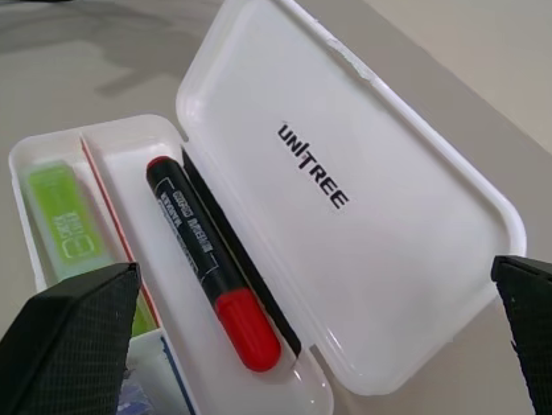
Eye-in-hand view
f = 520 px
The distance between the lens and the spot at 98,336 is 7.8 centimeters.
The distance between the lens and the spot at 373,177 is 20.3 centimeters.
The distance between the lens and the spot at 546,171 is 33.4 centimeters.
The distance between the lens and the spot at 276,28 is 25.3 centimeters.
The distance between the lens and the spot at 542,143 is 35.7 centimeters.
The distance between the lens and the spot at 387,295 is 19.4 centimeters.
